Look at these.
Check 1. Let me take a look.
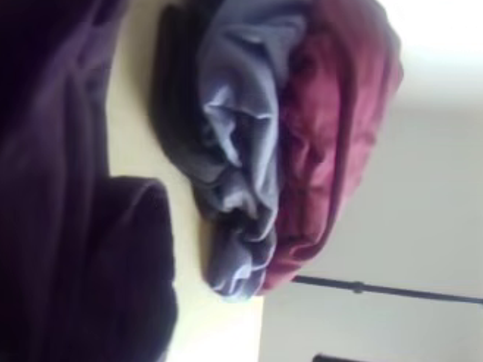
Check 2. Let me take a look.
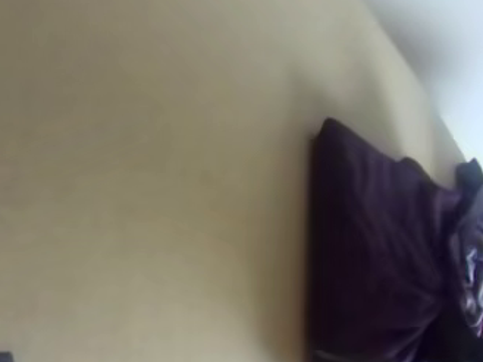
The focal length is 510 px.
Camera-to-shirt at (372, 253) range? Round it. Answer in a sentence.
The camera is separated from the shirt at (372, 253) by 15 inches.
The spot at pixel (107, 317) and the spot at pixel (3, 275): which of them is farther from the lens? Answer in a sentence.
Of the two, the spot at pixel (107, 317) and the spot at pixel (3, 275), the farther is the spot at pixel (107, 317).
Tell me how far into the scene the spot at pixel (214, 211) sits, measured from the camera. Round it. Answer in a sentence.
From the viewpoint of this photo, the spot at pixel (214, 211) is 12 inches away.
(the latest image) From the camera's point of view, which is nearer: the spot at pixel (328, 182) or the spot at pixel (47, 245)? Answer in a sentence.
From the camera's viewpoint, the closer of the spot at pixel (328, 182) and the spot at pixel (47, 245) is the spot at pixel (47, 245).
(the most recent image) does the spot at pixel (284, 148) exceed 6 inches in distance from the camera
yes
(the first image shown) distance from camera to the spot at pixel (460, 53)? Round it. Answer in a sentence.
Along the camera's viewing axis, the spot at pixel (460, 53) is 41 inches out.
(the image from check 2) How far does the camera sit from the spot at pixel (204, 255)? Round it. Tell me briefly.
The spot at pixel (204, 255) sits 12 inches from the camera.
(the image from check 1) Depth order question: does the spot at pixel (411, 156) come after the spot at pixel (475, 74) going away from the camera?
yes
